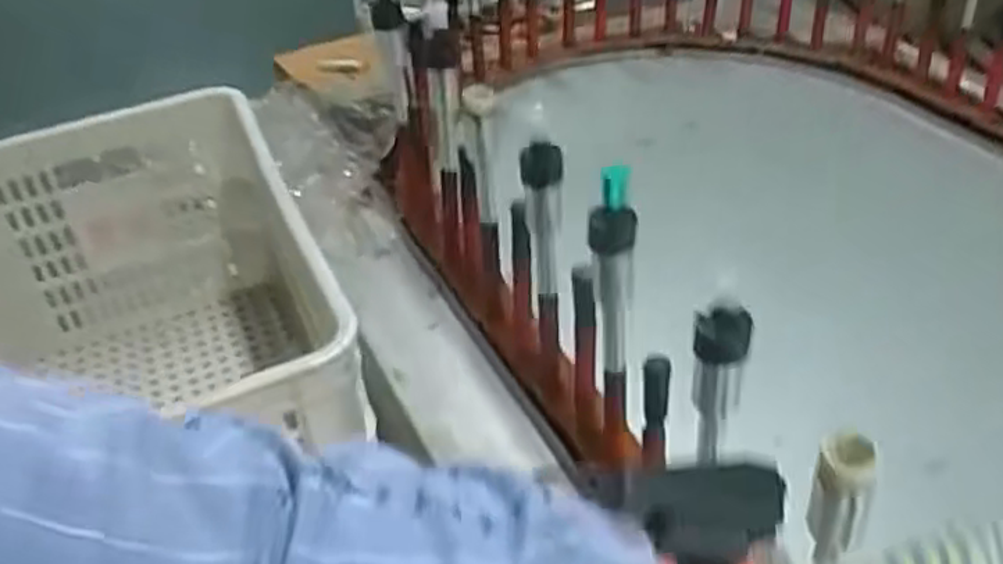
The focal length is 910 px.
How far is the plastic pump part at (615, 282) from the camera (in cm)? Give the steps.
Edges: (614, 165), (613, 374)
Actual span ≈ 13.5 cm
Span in the image = √((614 - 613)² + (374 - 165)²) = 209 px
Depth = focal length × actual span / span in the image = 910 × 13.5 / 209 = 58.8 cm
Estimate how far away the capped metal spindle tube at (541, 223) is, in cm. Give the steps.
Edges: (541, 139), (541, 318)
Actual span ≈ 13.4 cm
Span in the image = 318 - 139 = 179 px
Depth = focal length × actual span / span in the image = 910 × 13.4 / 179 = 68.1 cm
